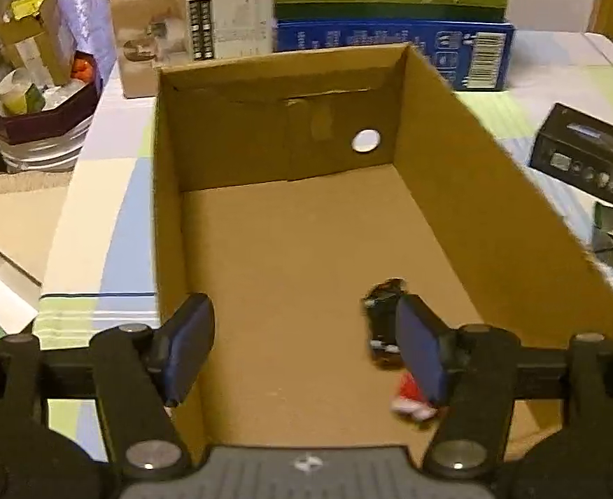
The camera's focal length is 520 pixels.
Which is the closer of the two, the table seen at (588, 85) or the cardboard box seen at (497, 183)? The nearer one is the cardboard box.
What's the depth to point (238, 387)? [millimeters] 335 mm.
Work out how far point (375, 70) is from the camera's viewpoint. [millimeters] I'd say 409 mm.
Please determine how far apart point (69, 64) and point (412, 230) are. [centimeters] I get 95.4 cm.
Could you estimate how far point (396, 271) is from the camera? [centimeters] 40.3 cm, roughly.
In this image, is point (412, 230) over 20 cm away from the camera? Yes.
